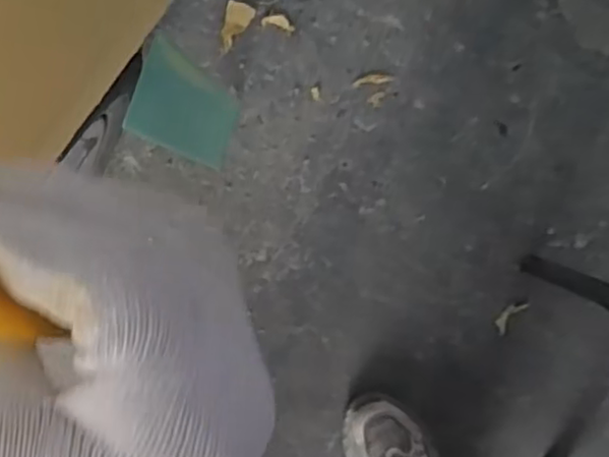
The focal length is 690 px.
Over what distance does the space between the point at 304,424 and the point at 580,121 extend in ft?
1.852

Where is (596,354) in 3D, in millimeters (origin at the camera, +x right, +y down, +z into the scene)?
(376, 164, 1060)

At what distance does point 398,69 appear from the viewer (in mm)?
985

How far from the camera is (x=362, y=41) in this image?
97.5cm

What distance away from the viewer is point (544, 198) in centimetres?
105.2

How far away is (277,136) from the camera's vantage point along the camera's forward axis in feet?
3.128

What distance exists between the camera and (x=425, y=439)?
3.213 feet

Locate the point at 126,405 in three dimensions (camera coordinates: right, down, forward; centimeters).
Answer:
(-4.0, 3.9, 15.3)

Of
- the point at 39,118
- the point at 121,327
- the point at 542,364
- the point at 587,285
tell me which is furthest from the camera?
the point at 542,364

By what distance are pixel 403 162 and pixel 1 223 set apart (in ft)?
2.853

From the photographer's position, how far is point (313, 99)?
3.165 ft

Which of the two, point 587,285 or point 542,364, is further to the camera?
point 542,364

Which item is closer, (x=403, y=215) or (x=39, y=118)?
(x=39, y=118)

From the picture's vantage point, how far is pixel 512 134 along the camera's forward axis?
102.7 cm

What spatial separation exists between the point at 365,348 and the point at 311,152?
0.901 feet

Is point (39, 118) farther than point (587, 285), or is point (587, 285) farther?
point (587, 285)

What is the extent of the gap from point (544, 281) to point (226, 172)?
0.454 m

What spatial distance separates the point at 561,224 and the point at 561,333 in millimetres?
149

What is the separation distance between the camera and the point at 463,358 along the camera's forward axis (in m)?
1.017

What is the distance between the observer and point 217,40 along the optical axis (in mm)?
926

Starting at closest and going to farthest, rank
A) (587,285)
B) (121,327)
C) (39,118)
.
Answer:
(121,327) < (39,118) < (587,285)

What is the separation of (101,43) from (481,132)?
0.791 m

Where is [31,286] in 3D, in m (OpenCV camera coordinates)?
(-0.065, 0.014, 0.156)
